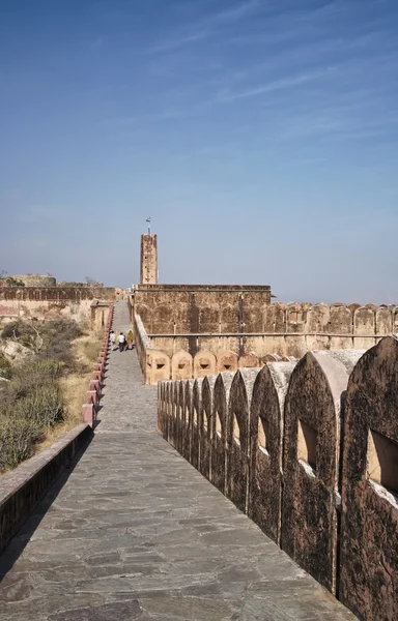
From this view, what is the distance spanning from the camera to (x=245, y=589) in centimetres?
323

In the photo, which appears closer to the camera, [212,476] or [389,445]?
[389,445]

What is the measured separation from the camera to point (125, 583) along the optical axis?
3.39 m

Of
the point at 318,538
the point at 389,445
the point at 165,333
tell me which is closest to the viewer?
the point at 389,445

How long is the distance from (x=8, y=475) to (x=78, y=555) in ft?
5.44

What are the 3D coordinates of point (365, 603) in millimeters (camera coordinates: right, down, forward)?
(691, 1220, 2648)

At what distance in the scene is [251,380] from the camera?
466 centimetres

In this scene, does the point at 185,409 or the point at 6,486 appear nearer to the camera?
the point at 6,486

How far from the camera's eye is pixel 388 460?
2.60 m

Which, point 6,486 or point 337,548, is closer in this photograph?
point 337,548

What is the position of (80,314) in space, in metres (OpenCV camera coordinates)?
(-8.10, 0.25, 43.56)

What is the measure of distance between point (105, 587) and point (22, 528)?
159 cm

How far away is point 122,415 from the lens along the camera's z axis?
50.1ft

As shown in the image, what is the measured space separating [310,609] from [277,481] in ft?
3.37

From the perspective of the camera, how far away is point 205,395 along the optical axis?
21.7 ft

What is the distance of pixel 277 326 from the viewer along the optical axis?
31.4 m

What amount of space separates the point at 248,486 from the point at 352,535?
193 centimetres

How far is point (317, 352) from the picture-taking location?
333cm

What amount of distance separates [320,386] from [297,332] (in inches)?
1086

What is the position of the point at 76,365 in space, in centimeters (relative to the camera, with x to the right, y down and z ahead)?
(-476, 215, 2470)

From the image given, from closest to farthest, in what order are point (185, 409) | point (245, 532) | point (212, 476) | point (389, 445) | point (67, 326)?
point (389, 445), point (245, 532), point (212, 476), point (185, 409), point (67, 326)

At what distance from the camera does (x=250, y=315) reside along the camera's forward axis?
31.4m

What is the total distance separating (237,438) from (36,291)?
39.6 meters
